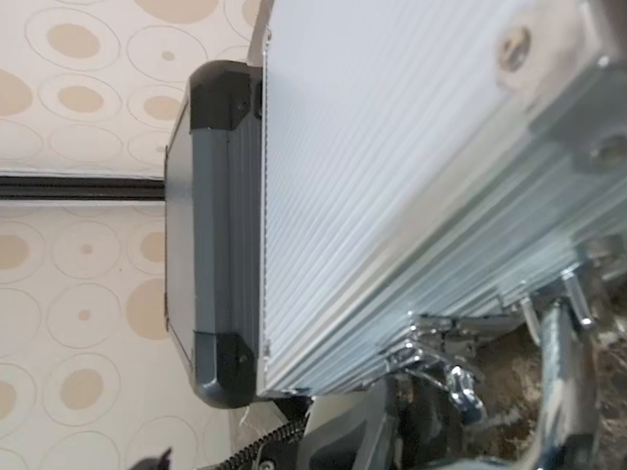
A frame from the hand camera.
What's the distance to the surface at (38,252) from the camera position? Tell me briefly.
The distance between the lens and the surface at (38,252) is 0.909m.
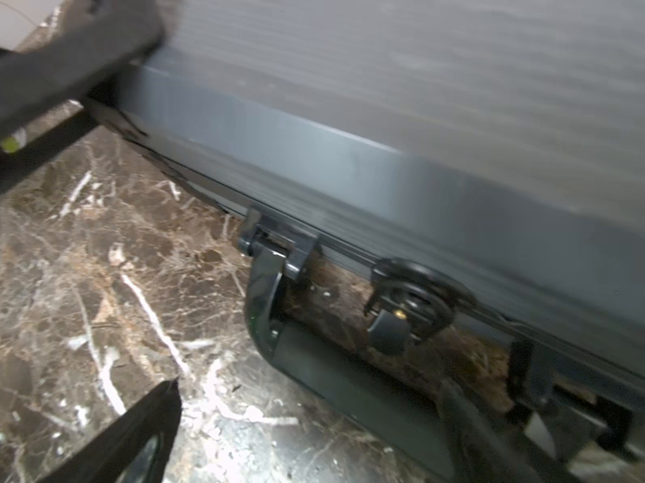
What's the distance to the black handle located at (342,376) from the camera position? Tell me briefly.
The distance between the lens and the black handle located at (342,376) is 0.122m.
